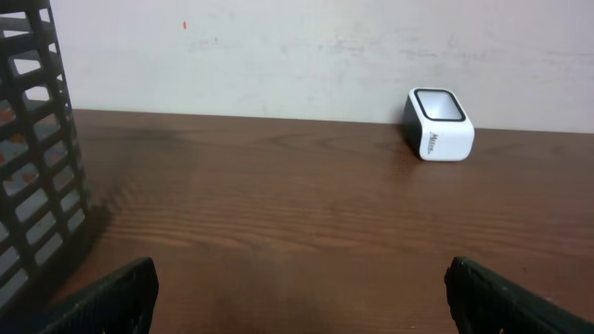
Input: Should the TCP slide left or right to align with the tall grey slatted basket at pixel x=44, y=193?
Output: left
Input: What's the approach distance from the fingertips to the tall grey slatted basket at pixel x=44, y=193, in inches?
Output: 5.8 inches
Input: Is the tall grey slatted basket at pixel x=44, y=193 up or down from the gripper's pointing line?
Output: down
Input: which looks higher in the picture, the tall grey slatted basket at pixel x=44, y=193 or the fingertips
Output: the tall grey slatted basket at pixel x=44, y=193
